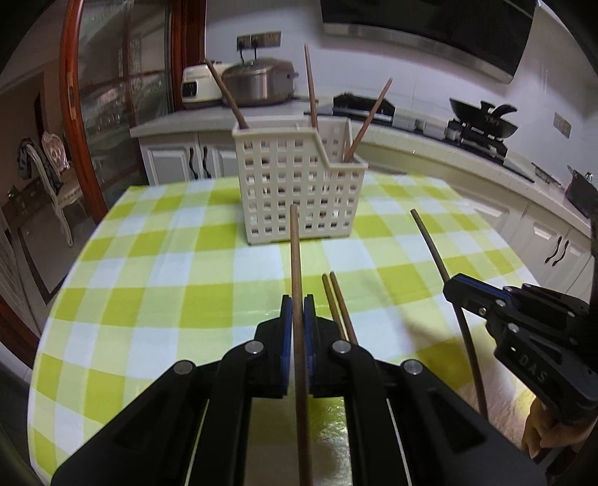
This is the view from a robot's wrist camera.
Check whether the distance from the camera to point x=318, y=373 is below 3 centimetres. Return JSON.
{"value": false}
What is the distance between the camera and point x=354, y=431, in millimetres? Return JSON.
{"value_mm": 47}
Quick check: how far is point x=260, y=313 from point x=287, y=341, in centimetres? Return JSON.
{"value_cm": 14.2}
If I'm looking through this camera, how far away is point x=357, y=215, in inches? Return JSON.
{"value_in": 14.2}
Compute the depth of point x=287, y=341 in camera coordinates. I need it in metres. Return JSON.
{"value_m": 0.086}
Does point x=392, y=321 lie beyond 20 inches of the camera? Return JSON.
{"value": false}
